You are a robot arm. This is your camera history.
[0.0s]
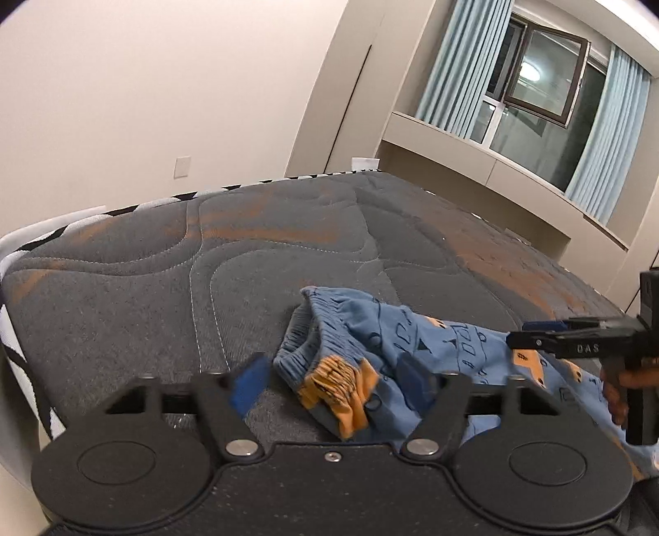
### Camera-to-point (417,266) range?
0.44 meters

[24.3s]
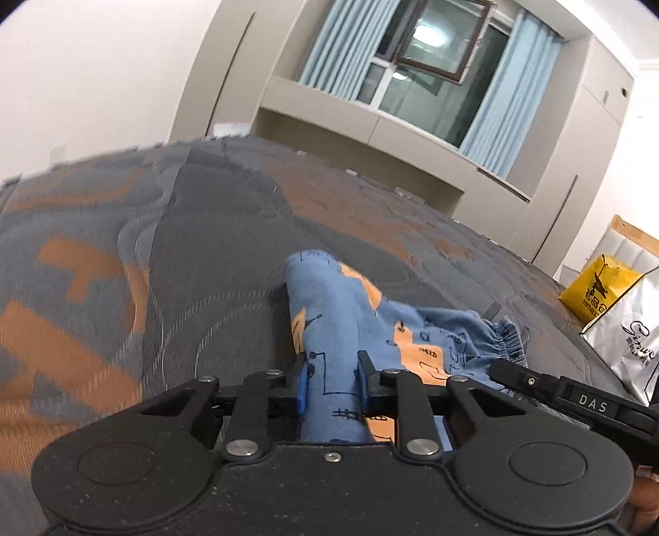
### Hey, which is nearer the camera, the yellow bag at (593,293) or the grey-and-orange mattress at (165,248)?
the grey-and-orange mattress

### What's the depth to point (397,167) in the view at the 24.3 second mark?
2.08 meters

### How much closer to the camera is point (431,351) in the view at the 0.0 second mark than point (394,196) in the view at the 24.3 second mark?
0.96 meters

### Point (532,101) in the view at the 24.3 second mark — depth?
1.76 meters

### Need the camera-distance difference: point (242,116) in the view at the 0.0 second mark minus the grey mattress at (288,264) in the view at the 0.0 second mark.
1.08 meters

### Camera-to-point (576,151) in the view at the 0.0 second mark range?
1.89 meters

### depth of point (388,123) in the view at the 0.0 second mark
1.69 meters

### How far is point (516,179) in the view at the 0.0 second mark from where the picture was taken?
1.53 meters

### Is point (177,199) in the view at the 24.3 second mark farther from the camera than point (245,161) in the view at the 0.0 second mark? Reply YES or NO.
NO

